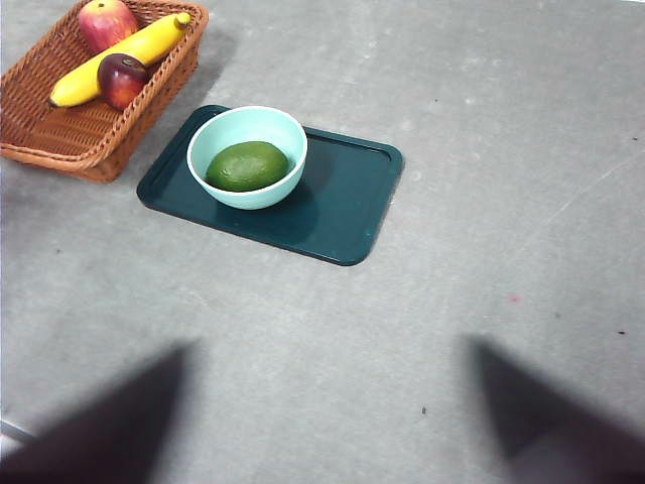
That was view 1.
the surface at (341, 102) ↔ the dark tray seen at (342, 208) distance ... 17.0cm
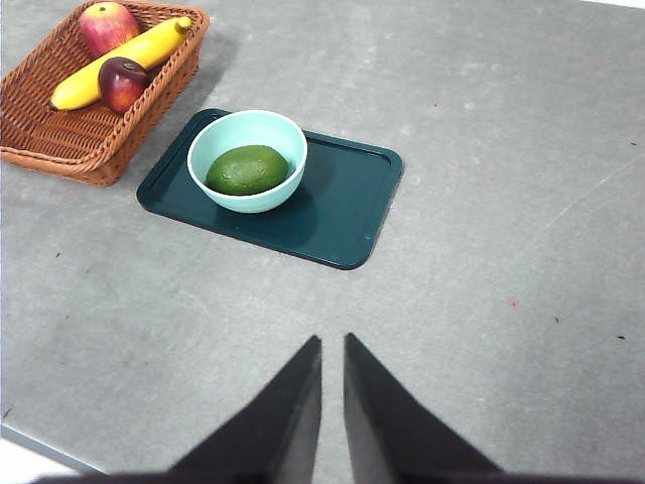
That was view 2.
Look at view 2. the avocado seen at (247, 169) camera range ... 44.6cm
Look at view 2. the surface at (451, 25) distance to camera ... 65.9cm
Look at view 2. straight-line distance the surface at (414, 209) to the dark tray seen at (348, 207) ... 7.1cm
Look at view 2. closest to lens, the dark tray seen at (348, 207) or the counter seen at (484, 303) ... the counter
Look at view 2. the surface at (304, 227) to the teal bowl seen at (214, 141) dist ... 12.9cm
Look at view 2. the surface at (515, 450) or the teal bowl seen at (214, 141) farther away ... the teal bowl seen at (214, 141)
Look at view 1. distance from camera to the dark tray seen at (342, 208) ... 48.0cm
